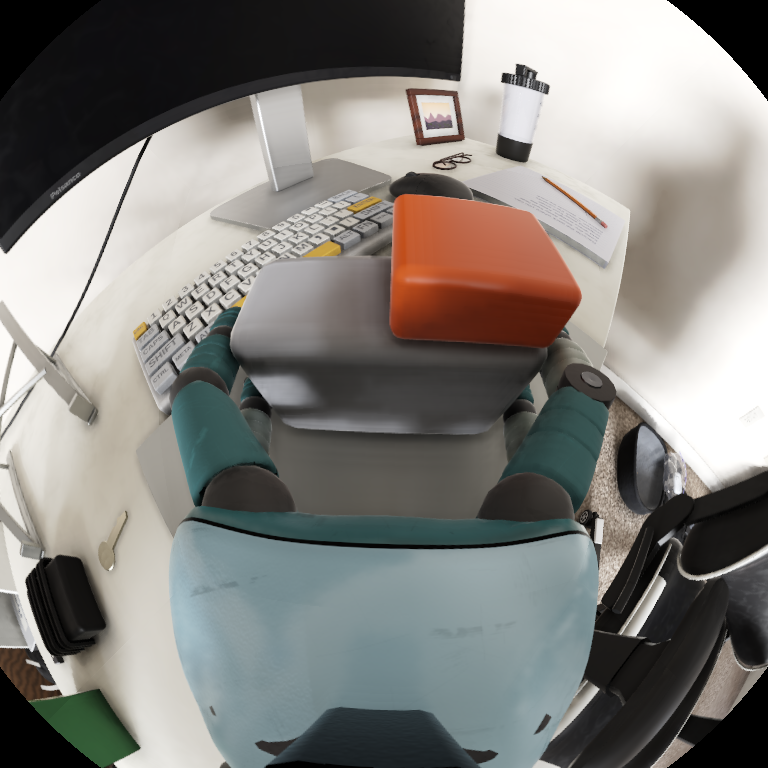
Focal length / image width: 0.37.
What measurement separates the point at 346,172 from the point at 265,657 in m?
0.497

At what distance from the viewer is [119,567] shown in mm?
113

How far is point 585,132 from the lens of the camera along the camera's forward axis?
44.7cm

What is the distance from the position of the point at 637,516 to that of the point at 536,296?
1287 millimetres

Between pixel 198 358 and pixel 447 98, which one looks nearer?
pixel 198 358

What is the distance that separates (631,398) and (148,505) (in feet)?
4.824

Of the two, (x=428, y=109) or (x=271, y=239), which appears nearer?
(x=271, y=239)

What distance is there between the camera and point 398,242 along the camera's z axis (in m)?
0.064

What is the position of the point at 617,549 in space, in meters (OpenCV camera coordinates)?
(0.857, 0.607, 0.681)

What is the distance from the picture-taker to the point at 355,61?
198mm

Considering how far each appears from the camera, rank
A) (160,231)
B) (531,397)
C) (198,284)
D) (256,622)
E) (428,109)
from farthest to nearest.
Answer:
(428,109) → (160,231) → (198,284) → (531,397) → (256,622)

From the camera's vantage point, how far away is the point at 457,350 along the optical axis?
8.1 cm

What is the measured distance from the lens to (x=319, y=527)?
0.121ft

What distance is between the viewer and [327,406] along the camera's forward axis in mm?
111

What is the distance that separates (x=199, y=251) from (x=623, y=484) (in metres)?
1.317

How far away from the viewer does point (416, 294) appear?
62 mm

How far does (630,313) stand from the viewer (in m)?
0.742

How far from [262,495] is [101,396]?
28.9 cm

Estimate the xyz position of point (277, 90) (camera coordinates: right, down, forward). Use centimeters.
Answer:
(-13.5, -37.2, 20.9)

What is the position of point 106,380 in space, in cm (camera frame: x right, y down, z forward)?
(-27.7, -0.3, 19.2)

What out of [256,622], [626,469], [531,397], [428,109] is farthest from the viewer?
[626,469]

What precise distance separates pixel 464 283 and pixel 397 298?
16 mm

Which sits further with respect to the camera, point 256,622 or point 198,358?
point 198,358
